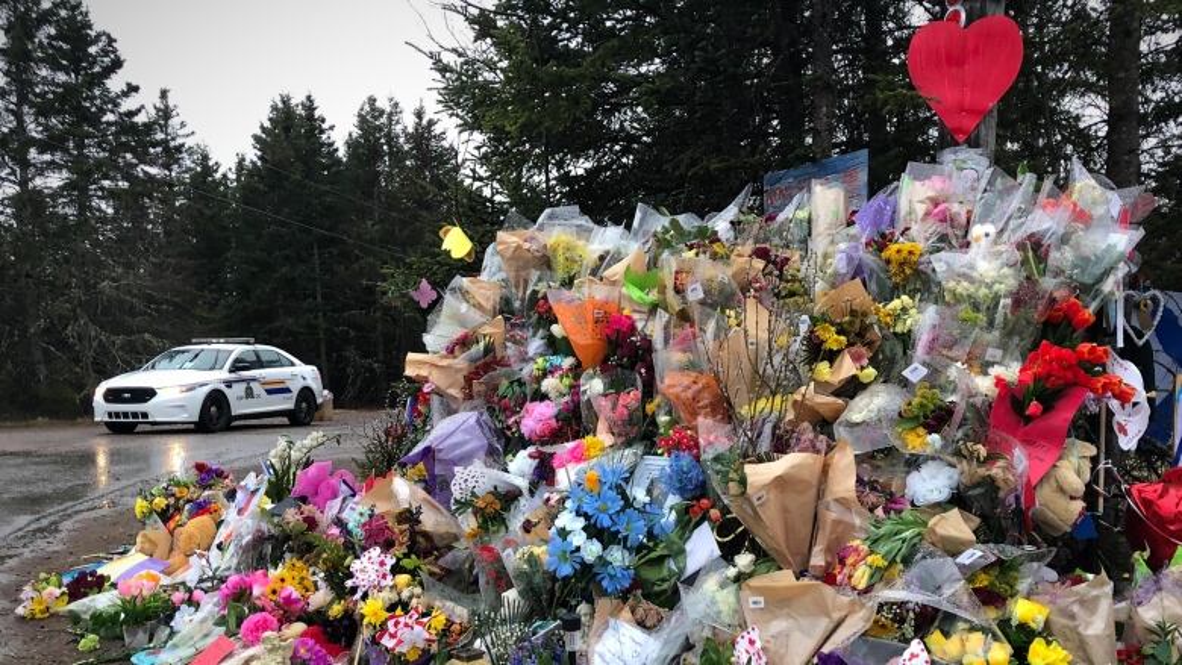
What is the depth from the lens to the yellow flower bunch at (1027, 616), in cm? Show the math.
Edges: (1010, 608), (1048, 617)
Actual size across the view ≈ 12.5 cm
Size in the image = √((1048 − 1010)² + (617 − 608)²) = 39 px
Focal length ≈ 880 px
Distance from the camera = focal length × actual size / size in the image = 880 × 12.5 / 39 = 282.1 cm
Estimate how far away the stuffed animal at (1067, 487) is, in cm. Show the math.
Edges: (1072, 438), (1053, 537)
Actual size across the view ≈ 39.5 cm
Size in the image = √((1072 − 1053)² + (537 − 438)²) = 101 px
Distance from the camera = focal length × actual size / size in the image = 880 × 39.5 / 101 = 344.2 cm
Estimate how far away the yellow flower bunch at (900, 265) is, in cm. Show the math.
Edges: (902, 241), (902, 284)
Actual size across the view ≈ 21.1 cm
Size in the image = 284 − 241 = 43 px
Distance from the camera = focal length × actual size / size in the image = 880 × 21.1 / 43 = 431.8 cm
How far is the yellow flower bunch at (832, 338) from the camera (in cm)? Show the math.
Edges: (815, 325), (843, 349)
Actual size across the view ≈ 17.2 cm
Size in the image = √((843 − 815)² + (349 − 325)²) = 37 px
Distance from the camera = focal length × actual size / size in the image = 880 × 17.2 / 37 = 409.1 cm
